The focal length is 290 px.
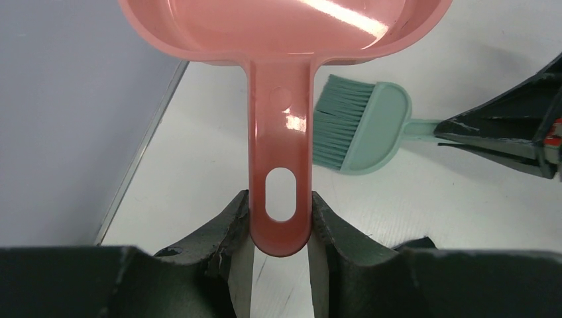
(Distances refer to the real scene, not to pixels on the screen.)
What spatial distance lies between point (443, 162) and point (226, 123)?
10.81 inches

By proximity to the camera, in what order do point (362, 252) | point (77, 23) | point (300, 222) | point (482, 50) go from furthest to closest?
point (482, 50) > point (77, 23) > point (300, 222) > point (362, 252)

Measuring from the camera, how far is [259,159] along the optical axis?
11.5cm

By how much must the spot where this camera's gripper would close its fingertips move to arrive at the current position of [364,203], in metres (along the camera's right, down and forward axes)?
(0.096, 0.030, 0.189)

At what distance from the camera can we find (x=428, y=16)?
0.352 ft

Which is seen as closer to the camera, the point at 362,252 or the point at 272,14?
the point at 362,252

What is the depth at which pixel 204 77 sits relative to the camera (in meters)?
0.41

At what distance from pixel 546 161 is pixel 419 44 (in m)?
0.22

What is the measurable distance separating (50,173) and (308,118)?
1.112 ft

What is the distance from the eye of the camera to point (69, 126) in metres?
0.32

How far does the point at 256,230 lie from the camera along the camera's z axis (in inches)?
4.65

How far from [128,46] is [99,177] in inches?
6.84

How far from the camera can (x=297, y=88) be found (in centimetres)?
11.0

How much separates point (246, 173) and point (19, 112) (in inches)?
9.16

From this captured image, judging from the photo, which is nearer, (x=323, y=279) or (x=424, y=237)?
(x=323, y=279)

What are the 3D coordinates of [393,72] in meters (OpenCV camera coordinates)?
(0.139, -0.116, 0.368)

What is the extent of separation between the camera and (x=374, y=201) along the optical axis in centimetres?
33.7

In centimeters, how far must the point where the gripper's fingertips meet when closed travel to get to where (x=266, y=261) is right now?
21.6

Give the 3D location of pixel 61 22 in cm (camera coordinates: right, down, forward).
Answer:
(-21.5, -13.5, 27.3)

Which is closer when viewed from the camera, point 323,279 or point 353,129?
point 323,279

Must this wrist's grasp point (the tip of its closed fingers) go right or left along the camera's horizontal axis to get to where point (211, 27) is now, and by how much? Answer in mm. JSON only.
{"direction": "left", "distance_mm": 32}

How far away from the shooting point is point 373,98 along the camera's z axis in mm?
357

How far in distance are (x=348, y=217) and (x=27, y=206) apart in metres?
0.35

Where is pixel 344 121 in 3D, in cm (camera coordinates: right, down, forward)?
(7.4, -5.1, 36.0)

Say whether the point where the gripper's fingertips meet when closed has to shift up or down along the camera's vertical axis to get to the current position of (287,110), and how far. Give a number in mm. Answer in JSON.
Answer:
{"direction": "up", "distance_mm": 38}

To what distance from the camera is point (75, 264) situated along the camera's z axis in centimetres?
3.3

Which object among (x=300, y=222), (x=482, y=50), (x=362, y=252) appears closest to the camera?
(x=362, y=252)
